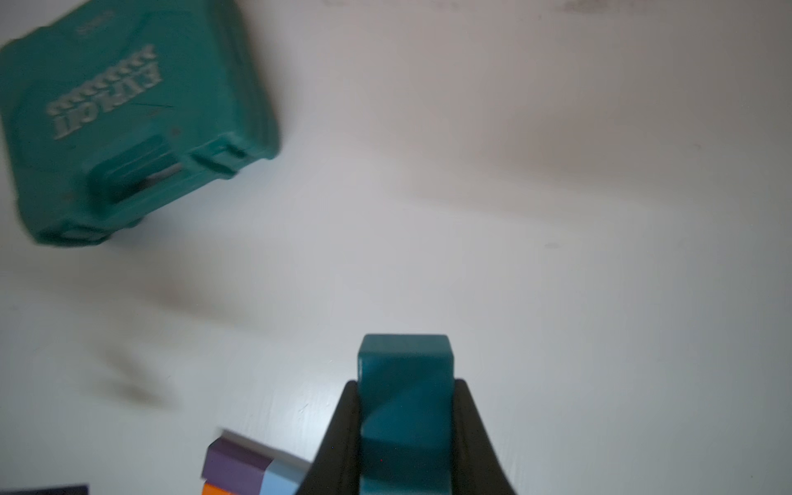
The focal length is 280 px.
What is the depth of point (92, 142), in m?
0.241
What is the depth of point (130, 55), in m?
0.247
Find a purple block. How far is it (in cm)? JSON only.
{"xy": [235, 468], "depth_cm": 25.6}
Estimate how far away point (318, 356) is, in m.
0.261
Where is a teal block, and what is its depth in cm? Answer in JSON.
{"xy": [405, 365], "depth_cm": 8.0}
